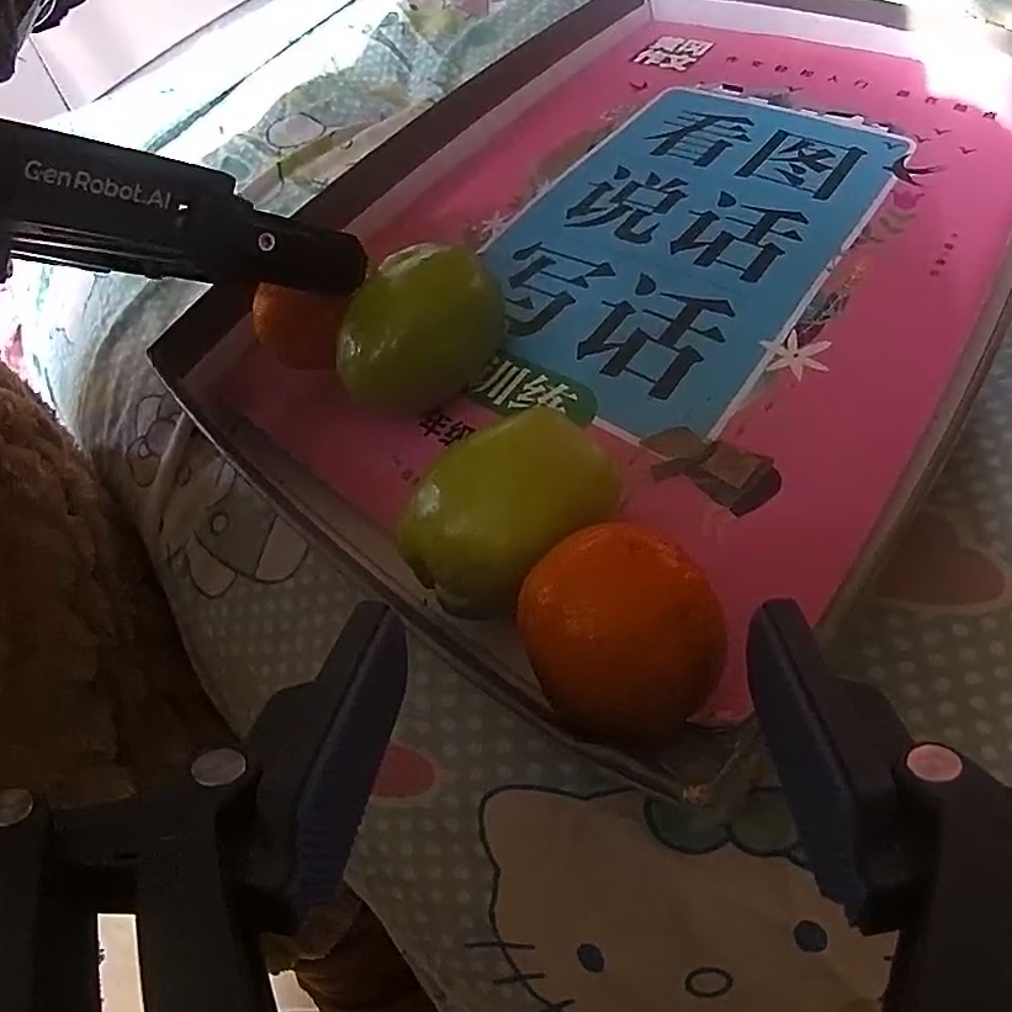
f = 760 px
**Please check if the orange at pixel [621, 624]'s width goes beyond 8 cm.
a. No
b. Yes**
a.

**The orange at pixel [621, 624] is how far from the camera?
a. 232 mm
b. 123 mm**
b.

